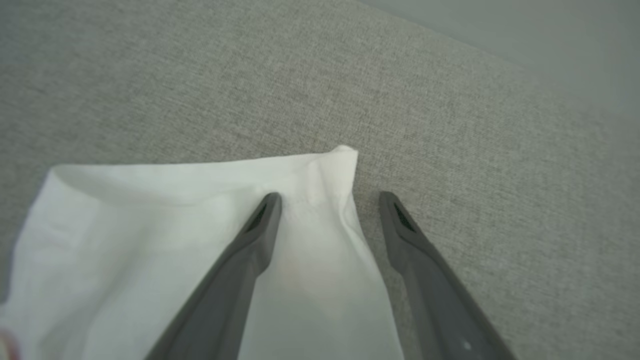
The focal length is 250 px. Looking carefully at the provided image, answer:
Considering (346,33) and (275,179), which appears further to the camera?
(346,33)

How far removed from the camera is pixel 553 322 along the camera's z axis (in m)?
0.110

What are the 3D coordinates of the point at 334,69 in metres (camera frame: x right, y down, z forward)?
(0.008, -0.057, 0.127)

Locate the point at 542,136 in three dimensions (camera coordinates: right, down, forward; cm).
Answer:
(12.9, -2.5, 13.8)

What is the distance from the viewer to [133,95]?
115 mm

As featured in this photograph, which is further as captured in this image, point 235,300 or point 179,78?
point 179,78

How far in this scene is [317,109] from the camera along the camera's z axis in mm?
121

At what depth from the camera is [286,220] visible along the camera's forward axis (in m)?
0.103

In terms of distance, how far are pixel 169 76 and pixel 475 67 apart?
171 mm

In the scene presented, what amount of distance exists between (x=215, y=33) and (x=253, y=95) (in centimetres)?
4.0

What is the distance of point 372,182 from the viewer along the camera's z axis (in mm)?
113

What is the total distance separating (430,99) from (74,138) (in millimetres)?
175

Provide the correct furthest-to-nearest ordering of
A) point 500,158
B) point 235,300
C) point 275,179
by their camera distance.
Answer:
1. point 500,158
2. point 275,179
3. point 235,300

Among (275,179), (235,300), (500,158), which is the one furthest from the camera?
(500,158)

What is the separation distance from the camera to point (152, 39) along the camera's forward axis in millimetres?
121

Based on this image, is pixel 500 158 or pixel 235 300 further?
pixel 500 158

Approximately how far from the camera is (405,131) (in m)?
0.123

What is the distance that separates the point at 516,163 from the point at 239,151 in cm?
14.3

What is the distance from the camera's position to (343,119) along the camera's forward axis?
0.121 meters

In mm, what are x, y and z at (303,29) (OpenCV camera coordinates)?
(-8, -81, 132)

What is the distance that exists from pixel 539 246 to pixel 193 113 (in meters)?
0.180

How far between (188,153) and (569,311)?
19.6cm

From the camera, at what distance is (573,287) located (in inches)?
4.53
